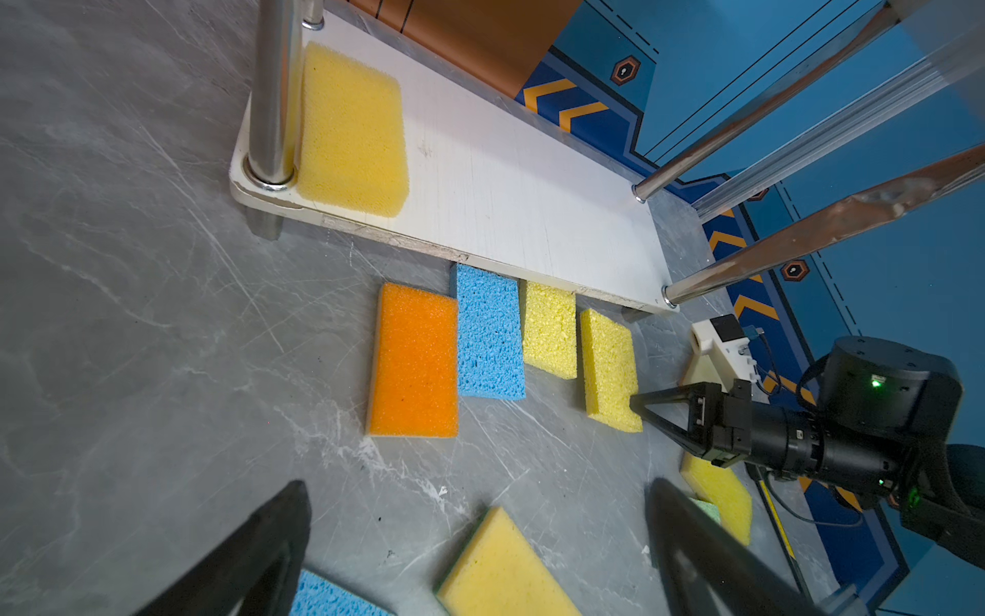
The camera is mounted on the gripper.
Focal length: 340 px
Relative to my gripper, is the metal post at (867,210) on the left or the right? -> right
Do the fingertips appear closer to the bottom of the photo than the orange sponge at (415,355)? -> yes
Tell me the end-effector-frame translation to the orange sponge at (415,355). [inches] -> 1.9 to the left, 2.9 down, 6.8 forward
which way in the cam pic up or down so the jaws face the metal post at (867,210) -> up
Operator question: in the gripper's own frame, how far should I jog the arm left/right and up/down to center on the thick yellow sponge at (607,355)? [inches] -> 6.0 to the right, 5.7 down
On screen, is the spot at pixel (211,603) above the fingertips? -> no
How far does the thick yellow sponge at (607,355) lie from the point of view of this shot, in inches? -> 15.8
